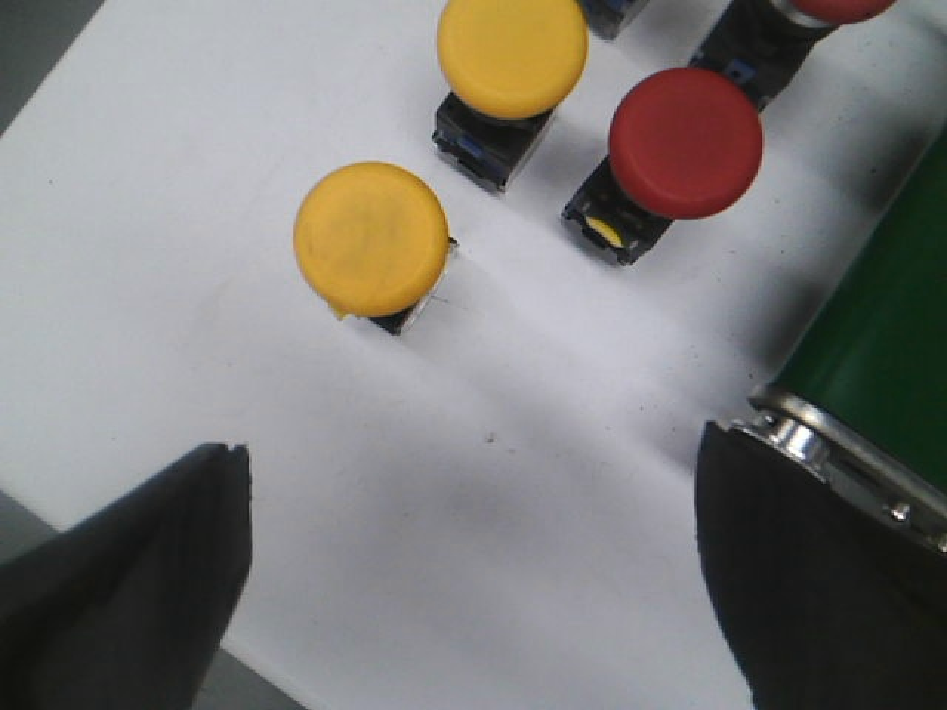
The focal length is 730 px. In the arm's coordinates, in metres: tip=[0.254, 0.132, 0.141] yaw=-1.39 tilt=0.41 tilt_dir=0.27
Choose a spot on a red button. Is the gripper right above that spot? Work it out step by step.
Red button: at (685, 136)
Going straight down, the gripper lands at: (476, 439)
Error right in the image ≈ 0.050 m
Error up in the image ≈ 0.085 m
Image right, in the arm's axes = (cos(yaw), sin(yaw)) = (cos(-1.39), sin(-1.39)) = (0.180, -0.984)
Image up, in the arm's axes = (-sin(yaw), cos(yaw)) = (0.984, 0.180)
Move = error right × image right + error up × image up = 0.050 × (0.180, -0.984) + 0.085 × (0.984, 0.180) = (0.093, -0.034) m
Goal = tip + move = (0.254, 0.132) + (0.093, -0.034) = (0.347, 0.098) m
Length of the move = √(0.093² + (-0.034)²) = 0.099 m
Lined up (within 0.02 m)? 0.099 ≥ 0.02, so no
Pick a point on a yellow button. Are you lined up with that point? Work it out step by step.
Yellow button: at (511, 55)
Going straight down, the gripper lands at: (476, 439)
Error right in the image ≈ 0.006 m
Error up in the image ≈ 0.104 m
Image right, in the arm's axes = (cos(yaw), sin(yaw)) = (cos(-1.39), sin(-1.39)) = (0.180, -0.984)
Image up, in the arm's axes = (-sin(yaw), cos(yaw)) = (0.984, 0.180)
Move = error right × image right + error up × image up = 0.006 × (0.180, -0.984) + 0.104 × (0.984, 0.180) = (0.103, 0.013) m
Goal = tip + move = (0.254, 0.132) + (0.103, 0.013) = (0.357, 0.145) m
Length of the move = √(0.103² + 0.013²) = 0.104 m
Lined up (within 0.02 m)? 0.104 ≥ 0.02, so no
